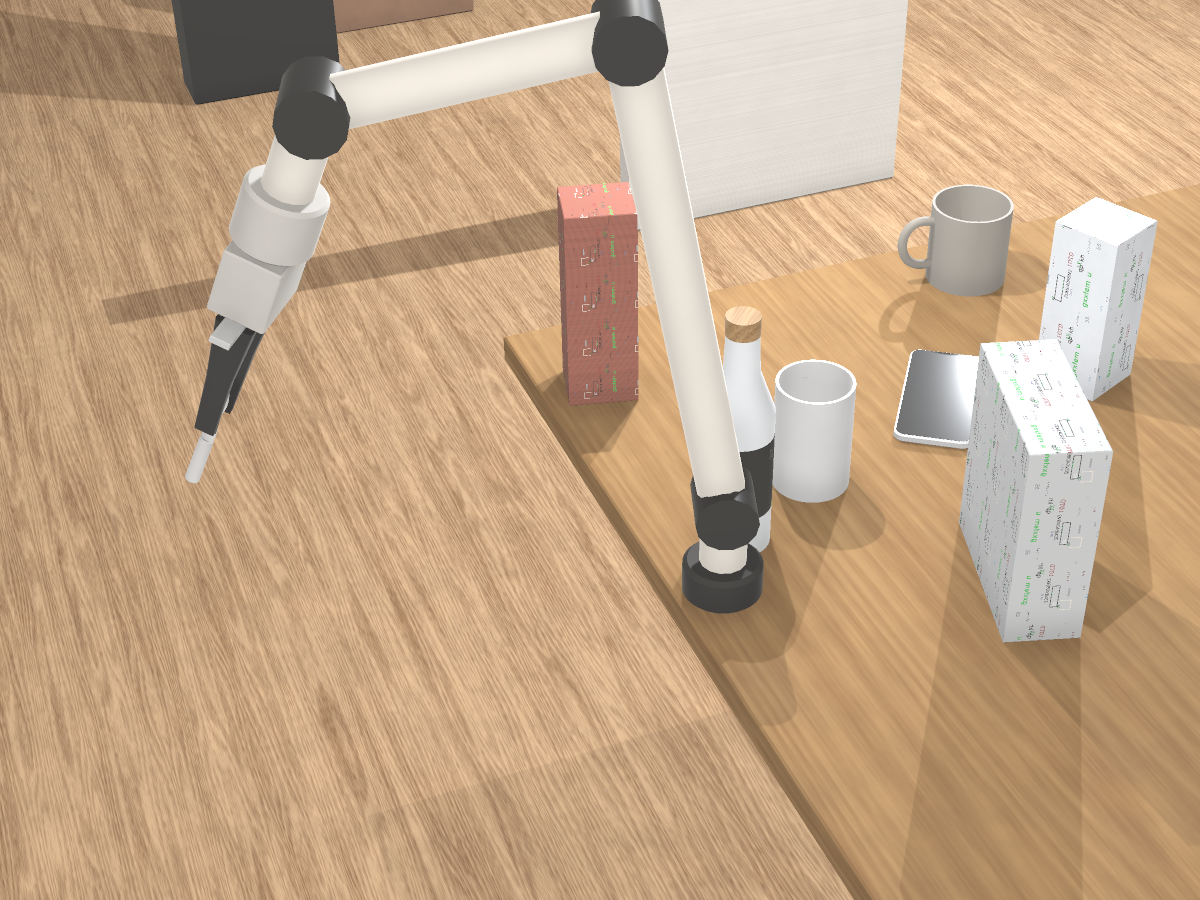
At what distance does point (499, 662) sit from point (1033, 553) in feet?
3.699

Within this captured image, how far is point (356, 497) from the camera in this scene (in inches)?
110.68

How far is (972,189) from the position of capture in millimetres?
2027

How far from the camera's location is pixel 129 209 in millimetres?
3545

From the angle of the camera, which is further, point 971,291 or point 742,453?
point 971,291

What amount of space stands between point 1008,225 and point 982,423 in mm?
455

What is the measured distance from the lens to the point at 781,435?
1.701 metres

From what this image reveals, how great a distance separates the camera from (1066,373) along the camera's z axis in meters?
1.545

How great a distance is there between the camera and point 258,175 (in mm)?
1366

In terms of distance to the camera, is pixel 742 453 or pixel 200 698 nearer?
pixel 742 453

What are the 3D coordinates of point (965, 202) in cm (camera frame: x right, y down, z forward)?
(39.3, -26.6, 203.7)

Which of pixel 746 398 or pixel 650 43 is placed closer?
pixel 650 43

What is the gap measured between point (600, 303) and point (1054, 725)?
0.588 m

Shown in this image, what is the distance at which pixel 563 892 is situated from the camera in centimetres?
219.2

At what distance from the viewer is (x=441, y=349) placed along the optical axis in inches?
123.47

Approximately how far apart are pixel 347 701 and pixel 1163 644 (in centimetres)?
120.7

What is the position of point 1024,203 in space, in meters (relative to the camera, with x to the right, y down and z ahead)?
(0.787, -0.457, 3.509)
